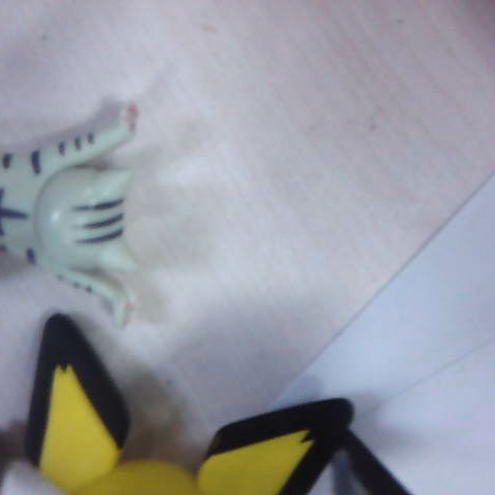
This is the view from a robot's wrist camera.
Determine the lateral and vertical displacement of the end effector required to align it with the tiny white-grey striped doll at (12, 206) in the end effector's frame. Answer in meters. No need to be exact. Left by 0.03 meters / up by 0.04 meters
